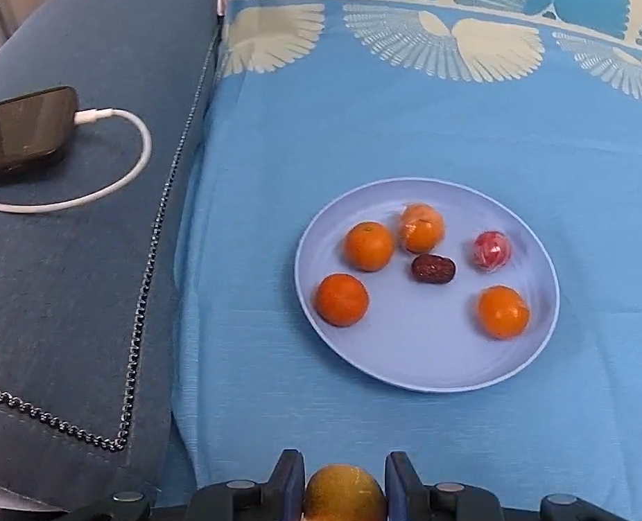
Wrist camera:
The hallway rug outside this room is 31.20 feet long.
From the camera, how far is the wrapped red fruit at column 491, row 250? Report lengths in millimetres. A rough figure will do.
Approx. 395 mm.
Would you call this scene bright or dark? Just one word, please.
Bright
camera-to-pale blue plate at column 542, row 326 minus camera-to-point at column 15, row 305? Report lengths in millimetres. A rough figure will do.
Approx. 122 mm.
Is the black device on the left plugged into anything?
Yes, a white cable is plugged into it.
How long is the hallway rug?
The hallway rug is 31.20 feet long.
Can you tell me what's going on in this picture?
A gripper holds a round yellowish-orange object near a pale purple plate of small fruits on a blue cloth, with a dark device and white cable resting on a grey-blue padded surface to the left.
